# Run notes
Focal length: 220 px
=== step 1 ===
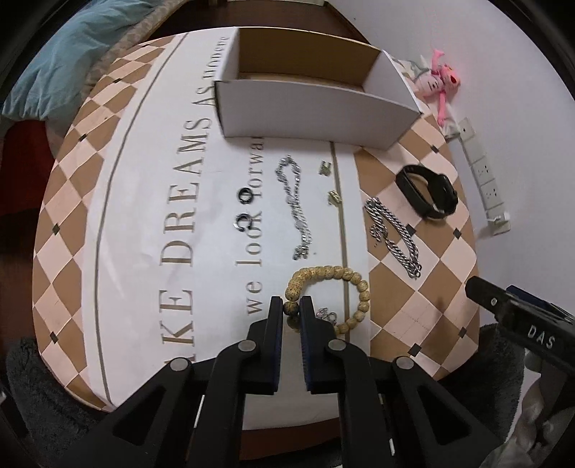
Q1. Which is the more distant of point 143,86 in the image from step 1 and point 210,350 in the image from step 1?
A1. Point 143,86 in the image from step 1

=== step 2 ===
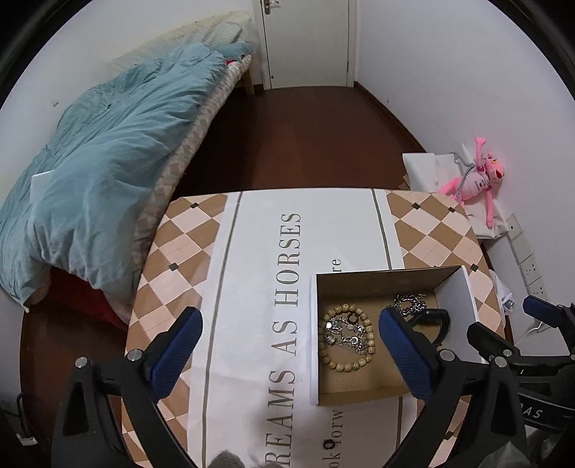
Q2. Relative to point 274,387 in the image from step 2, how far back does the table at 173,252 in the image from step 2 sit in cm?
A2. 10.4 cm

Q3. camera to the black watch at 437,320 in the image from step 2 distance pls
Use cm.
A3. 22.7 cm

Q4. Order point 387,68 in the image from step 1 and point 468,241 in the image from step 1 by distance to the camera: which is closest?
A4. Point 387,68 in the image from step 1

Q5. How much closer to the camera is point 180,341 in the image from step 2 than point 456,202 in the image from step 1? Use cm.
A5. 10.6 cm

